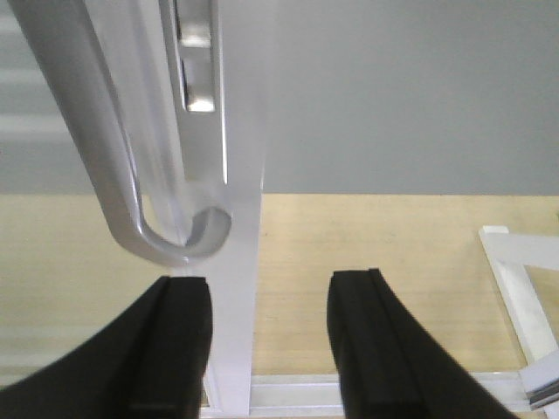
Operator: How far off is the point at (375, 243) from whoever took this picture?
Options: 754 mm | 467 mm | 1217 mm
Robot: 1217 mm
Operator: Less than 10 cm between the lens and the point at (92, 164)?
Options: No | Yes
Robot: No
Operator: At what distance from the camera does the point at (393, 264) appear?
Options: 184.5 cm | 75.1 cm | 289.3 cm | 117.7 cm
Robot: 117.7 cm
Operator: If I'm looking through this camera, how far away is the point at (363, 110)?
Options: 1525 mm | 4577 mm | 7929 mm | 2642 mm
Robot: 1525 mm
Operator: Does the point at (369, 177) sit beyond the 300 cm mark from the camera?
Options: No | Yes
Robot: No
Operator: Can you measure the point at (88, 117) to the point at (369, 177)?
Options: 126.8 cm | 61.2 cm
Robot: 126.8 cm
